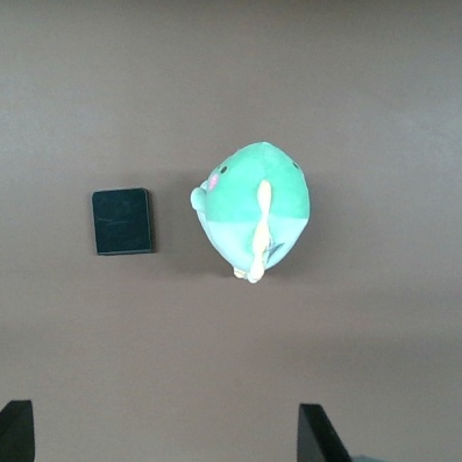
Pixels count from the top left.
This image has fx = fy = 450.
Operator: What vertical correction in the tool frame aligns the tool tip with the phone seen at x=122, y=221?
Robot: Up 4.8 cm.
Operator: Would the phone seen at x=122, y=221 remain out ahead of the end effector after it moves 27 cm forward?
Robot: Yep.
